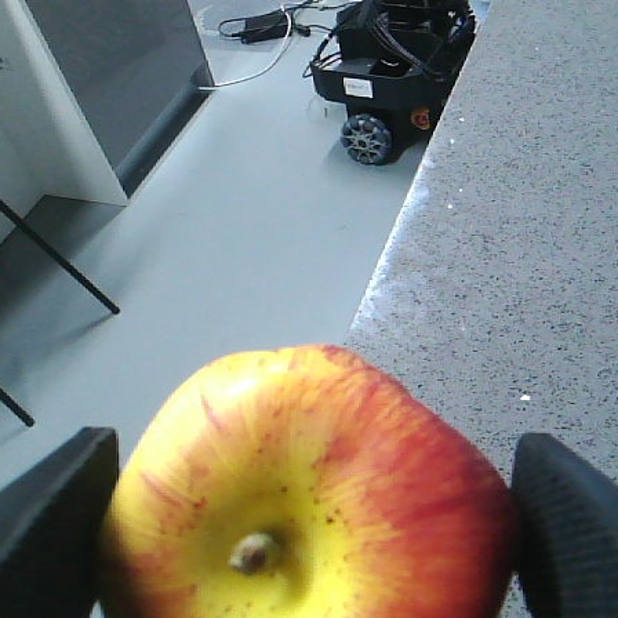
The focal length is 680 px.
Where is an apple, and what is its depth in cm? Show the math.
Position in the image: (301, 516)
Edge pixels: (112, 503), (512, 503)
Size in the image = 512 - 112 = 400 px
Physical size ≈ 6.2 cm
Depth = focal length · physical size / size in the image = 680 · 6.2 / 400 = 10.5 cm
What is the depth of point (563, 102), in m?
0.62
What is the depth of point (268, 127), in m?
2.21
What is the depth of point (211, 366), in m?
0.12
